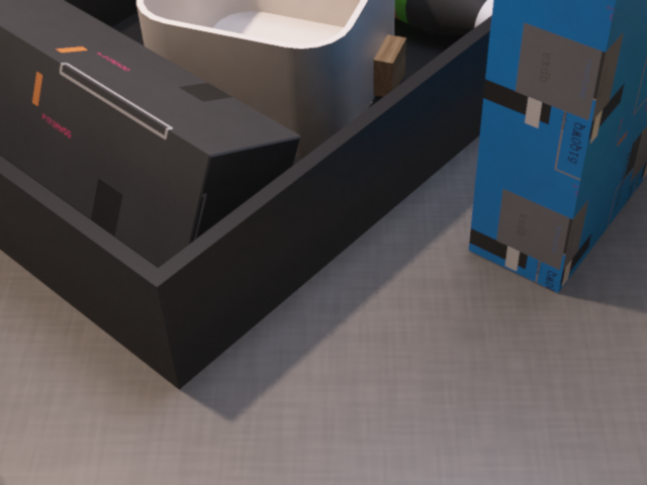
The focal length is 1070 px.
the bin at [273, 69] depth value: 0.580 meters
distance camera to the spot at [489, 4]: 0.656 meters
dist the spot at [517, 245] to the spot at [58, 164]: 0.241 meters
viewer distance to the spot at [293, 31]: 0.703 meters
